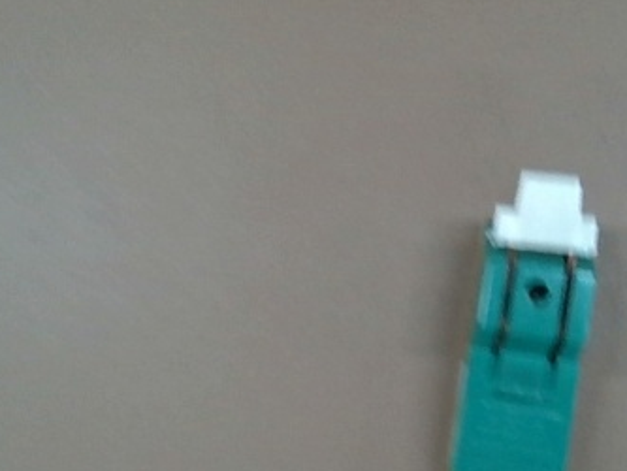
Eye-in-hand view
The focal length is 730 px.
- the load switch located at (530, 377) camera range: 27 cm
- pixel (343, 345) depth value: 32 cm
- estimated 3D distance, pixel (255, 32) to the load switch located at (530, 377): 20 cm
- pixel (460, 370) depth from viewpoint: 31 cm
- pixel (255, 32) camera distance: 36 cm
